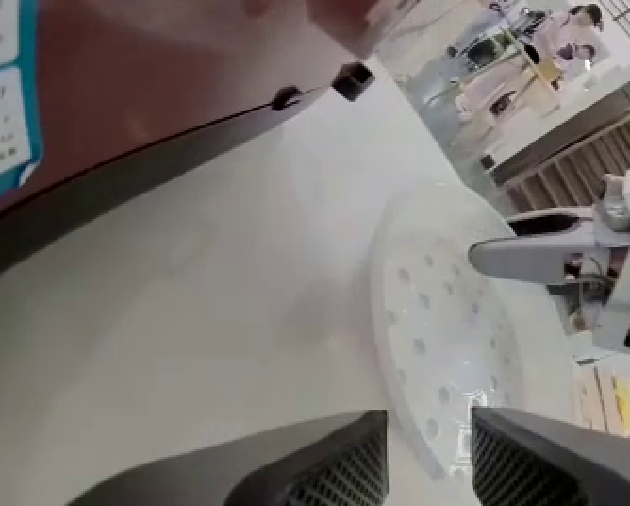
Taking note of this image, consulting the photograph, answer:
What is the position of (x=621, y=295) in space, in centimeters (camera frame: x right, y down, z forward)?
(19.3, 2.8, 11.0)

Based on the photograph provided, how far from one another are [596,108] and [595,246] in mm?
2071

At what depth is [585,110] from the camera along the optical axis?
116.8cm

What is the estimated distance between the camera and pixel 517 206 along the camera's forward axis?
1.804 meters

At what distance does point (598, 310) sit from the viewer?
12.6cm

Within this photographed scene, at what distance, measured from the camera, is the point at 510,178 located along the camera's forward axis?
174.1 cm

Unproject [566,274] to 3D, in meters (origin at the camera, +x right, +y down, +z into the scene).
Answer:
(0.170, 0.014, 0.143)

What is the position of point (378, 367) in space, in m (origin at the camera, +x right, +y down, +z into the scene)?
(0.036, 0.071, 0.166)

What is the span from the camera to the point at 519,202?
1808 millimetres

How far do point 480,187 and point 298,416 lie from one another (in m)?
2.021

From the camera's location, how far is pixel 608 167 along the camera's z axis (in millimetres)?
1828

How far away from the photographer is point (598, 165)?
6.031 ft

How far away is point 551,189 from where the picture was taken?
181.6cm

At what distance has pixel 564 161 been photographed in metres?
1.860
